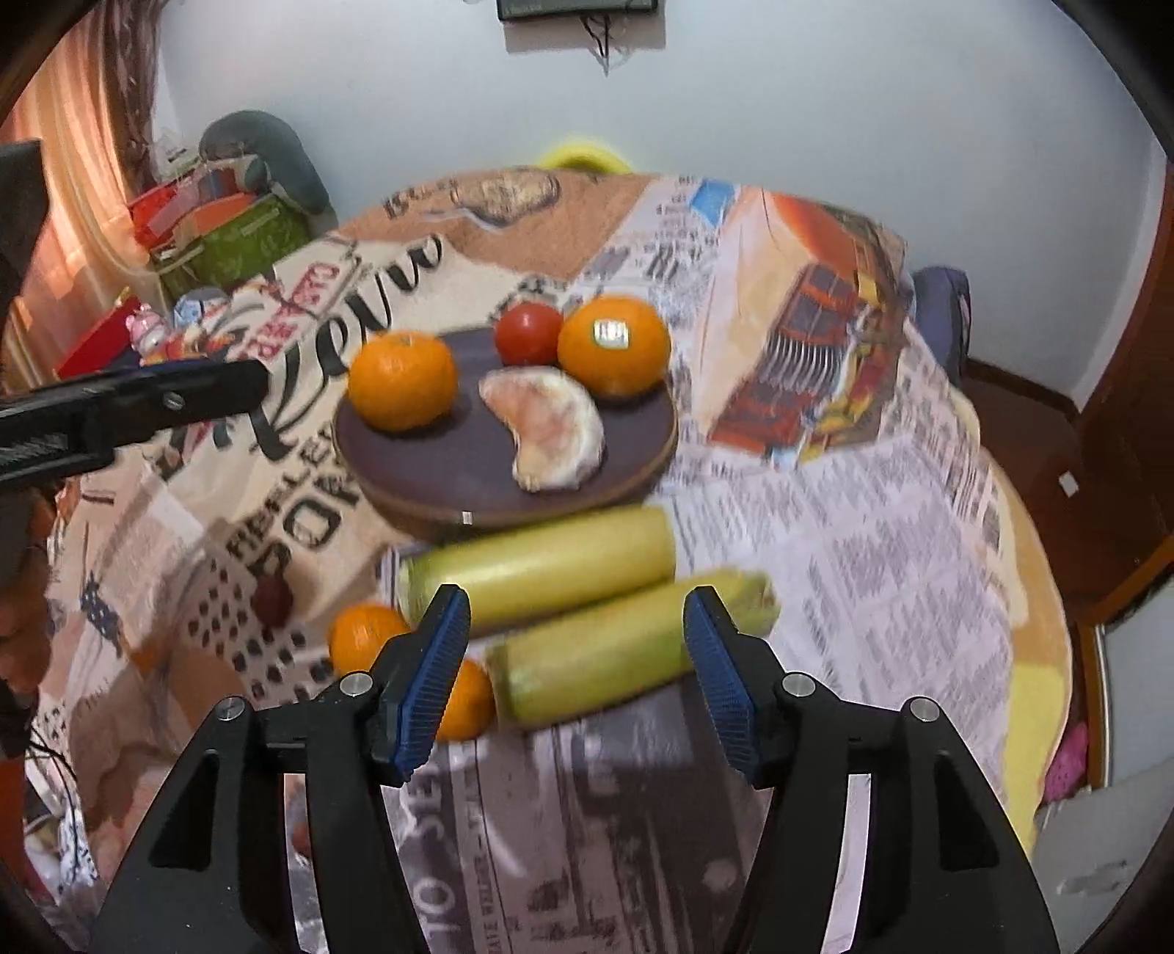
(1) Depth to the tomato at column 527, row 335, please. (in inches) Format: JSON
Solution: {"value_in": 11}
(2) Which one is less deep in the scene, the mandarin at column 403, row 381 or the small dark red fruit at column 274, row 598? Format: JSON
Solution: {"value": "small dark red fruit"}
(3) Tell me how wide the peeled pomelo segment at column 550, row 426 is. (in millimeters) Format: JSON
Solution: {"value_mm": 46}
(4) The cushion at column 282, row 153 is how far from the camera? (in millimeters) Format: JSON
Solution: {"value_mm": 927}
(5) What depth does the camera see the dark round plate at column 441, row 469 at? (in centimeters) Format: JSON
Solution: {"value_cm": 22}
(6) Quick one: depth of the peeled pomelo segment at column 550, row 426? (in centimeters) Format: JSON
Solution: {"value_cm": 23}
